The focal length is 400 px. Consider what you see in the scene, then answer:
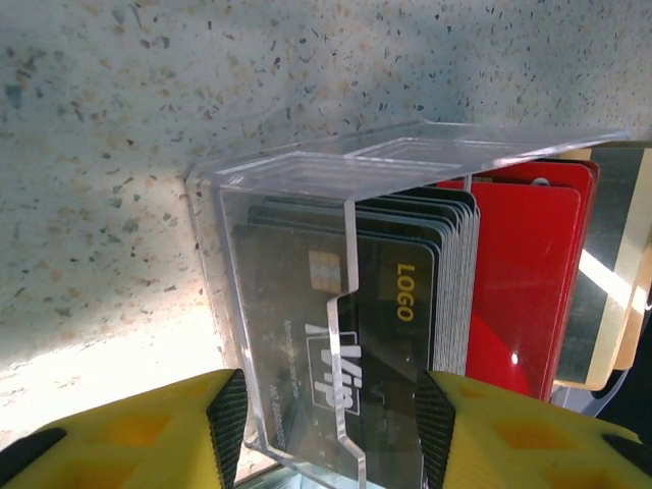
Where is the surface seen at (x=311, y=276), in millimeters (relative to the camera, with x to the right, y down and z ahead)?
(-4, 8, 96)

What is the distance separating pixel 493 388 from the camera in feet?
0.255

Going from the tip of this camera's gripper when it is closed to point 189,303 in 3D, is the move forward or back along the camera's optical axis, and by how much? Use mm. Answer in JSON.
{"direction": "forward", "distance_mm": 24}

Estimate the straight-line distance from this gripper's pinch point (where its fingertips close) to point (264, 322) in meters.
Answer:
0.030

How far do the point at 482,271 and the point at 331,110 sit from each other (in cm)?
6.9

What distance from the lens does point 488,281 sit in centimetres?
12.1

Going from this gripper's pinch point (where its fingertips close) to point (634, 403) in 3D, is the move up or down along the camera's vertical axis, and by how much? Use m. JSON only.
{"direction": "down", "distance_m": 0.188}

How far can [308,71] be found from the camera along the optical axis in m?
0.119

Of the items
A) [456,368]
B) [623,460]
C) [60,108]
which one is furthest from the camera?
[456,368]

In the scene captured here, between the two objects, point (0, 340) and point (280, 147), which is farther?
point (280, 147)

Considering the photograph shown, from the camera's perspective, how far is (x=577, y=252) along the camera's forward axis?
10.9 cm

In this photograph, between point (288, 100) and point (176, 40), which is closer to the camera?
point (176, 40)

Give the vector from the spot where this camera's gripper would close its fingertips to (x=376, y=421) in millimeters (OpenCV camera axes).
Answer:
(13, 15, 17)

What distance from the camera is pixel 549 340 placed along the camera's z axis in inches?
4.76

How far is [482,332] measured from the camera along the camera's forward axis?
0.128m

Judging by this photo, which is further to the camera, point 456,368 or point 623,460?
point 456,368

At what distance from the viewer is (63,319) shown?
0.097 meters

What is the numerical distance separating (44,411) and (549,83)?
0.830ft

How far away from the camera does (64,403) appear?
0.337ft

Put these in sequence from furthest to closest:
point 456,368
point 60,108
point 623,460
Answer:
point 456,368
point 60,108
point 623,460

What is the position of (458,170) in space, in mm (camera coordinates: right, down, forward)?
(32, -18, 95)

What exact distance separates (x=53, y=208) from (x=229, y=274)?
0.153 ft

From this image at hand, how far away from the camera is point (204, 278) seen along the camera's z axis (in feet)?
0.384

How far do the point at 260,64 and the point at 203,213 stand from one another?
0.044 meters

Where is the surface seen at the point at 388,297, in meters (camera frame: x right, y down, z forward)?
(0.015, 0.013, 0.094)

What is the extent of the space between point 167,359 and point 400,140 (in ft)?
0.333

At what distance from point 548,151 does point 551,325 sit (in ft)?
0.171
